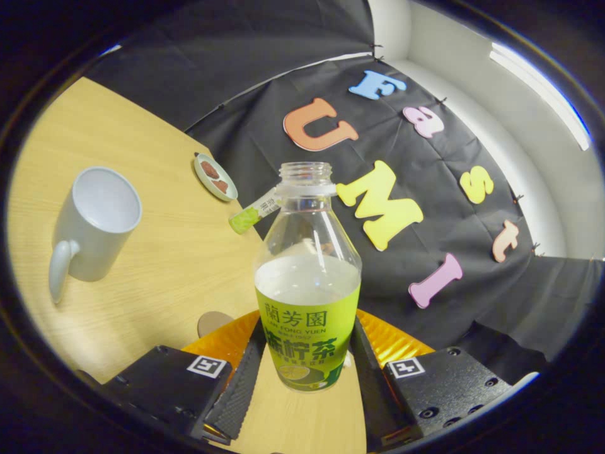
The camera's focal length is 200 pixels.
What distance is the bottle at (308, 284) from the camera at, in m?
Looks like 0.092 m.
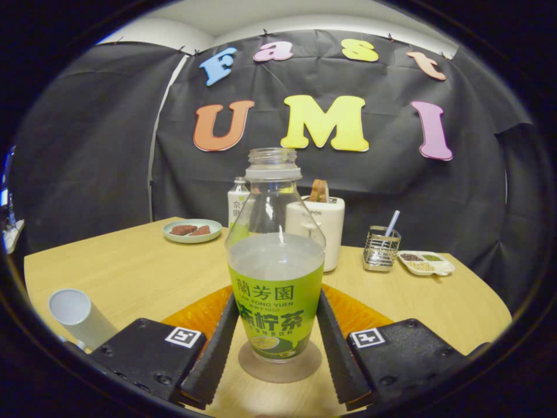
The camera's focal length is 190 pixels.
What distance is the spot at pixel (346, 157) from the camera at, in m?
Looks like 0.602 m.
